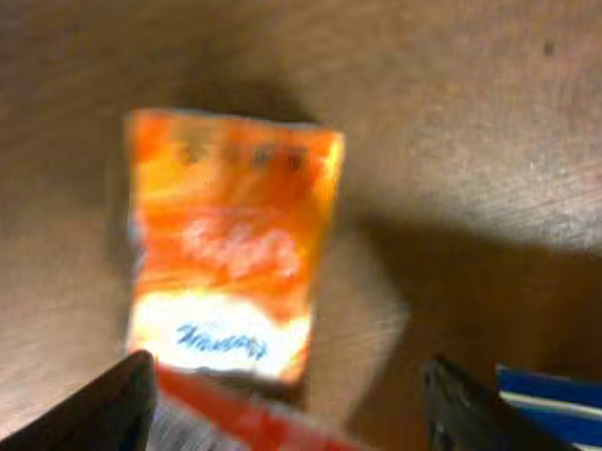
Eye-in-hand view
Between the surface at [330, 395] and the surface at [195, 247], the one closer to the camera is the surface at [195, 247].
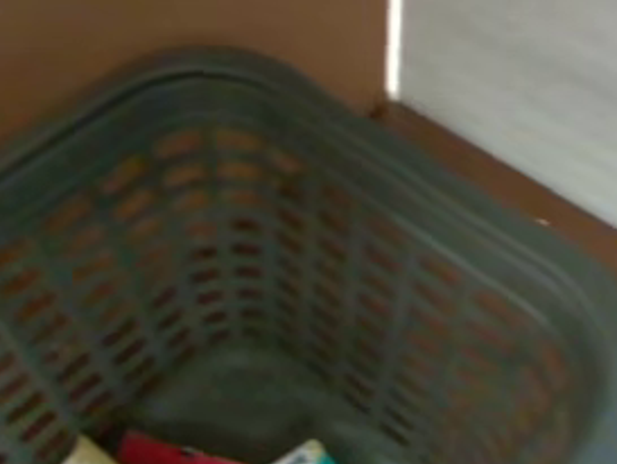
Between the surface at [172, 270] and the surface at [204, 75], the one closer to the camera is the surface at [204, 75].
